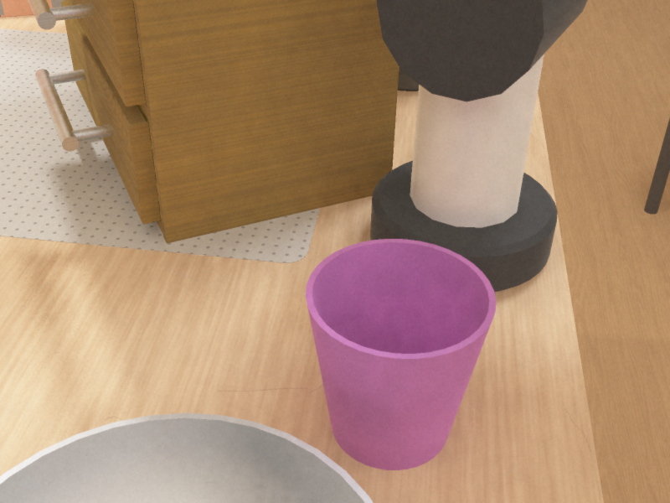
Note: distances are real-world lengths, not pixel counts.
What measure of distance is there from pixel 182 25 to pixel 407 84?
0.302m

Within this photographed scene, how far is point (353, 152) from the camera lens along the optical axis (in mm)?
567

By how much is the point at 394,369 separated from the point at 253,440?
0.070m

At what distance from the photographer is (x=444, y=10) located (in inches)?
16.52

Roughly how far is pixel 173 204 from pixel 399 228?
145 millimetres

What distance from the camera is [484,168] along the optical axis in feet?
1.573

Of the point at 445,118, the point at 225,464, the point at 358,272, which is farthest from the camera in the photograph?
the point at 445,118

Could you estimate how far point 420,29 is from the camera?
431 millimetres

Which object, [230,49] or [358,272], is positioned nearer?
[358,272]

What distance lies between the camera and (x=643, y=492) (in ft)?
3.835

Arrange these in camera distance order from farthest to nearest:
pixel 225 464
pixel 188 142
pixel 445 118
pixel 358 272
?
pixel 188 142
pixel 445 118
pixel 358 272
pixel 225 464

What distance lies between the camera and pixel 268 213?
0.565m

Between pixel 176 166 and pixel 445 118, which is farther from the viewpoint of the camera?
pixel 176 166

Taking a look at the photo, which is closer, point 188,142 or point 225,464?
point 225,464

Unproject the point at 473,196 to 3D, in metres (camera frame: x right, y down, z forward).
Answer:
(0.082, -0.032, 0.491)

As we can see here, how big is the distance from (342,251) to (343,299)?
2.6 cm

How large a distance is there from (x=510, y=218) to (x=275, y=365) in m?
0.173

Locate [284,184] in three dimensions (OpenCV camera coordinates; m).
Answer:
(-0.034, -0.045, 0.557)

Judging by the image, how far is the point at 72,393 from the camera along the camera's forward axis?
1.425 ft

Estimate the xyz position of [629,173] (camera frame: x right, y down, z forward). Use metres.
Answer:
(0.668, -0.178, 1.888)

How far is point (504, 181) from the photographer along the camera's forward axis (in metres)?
0.489

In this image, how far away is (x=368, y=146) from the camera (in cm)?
57.0

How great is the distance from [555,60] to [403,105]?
183.1cm
